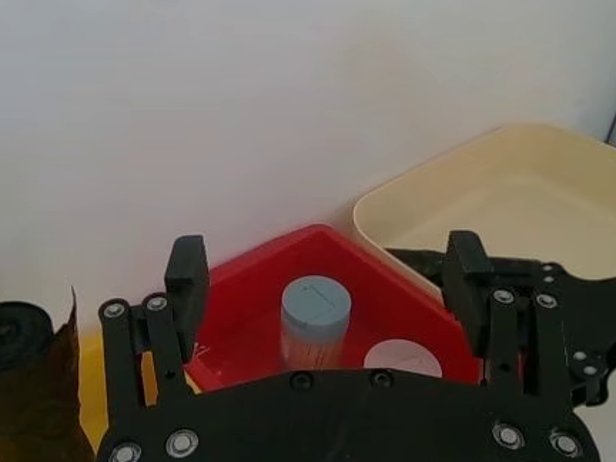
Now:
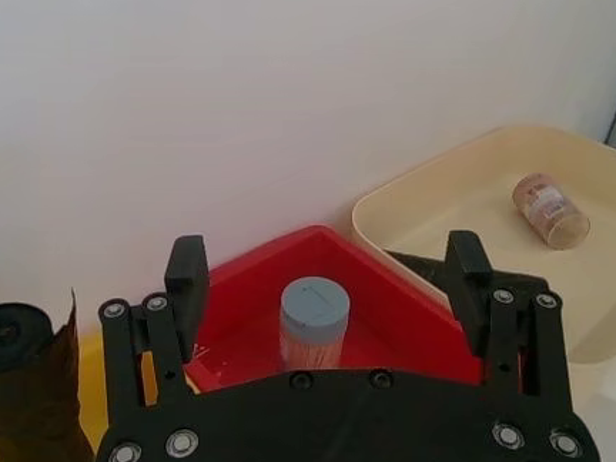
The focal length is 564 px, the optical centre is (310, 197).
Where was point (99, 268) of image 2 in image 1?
[99, 267]
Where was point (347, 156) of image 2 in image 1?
[347, 154]
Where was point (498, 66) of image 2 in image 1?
[499, 64]
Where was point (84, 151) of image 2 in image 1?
[84, 150]
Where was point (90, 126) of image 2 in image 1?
[90, 124]
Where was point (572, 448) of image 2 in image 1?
on the gripper
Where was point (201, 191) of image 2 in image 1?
[202, 190]
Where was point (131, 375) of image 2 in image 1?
on the gripper
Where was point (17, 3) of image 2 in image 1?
[17, 1]
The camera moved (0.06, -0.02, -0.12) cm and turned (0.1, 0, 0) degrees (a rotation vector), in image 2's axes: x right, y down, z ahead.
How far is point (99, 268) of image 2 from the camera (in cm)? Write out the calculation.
In image 1: (99, 267)
Lens distortion: small
Corrected for the turn = (99, 267) rotated by (-0.1, 0, 0) degrees = (99, 268)
Shift in x = 99 - 99 = 0 px, too small to triangulate
Estimated depth: about 37.6 cm
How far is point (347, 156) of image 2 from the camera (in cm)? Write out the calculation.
In image 1: (347, 154)
Lens distortion: small
Corrected for the turn = (347, 154) rotated by (-0.1, 0, 0) degrees = (347, 155)
Shift in y = 155 - 156 = -1 px, too small to triangulate
Estimated depth: about 52.9 cm
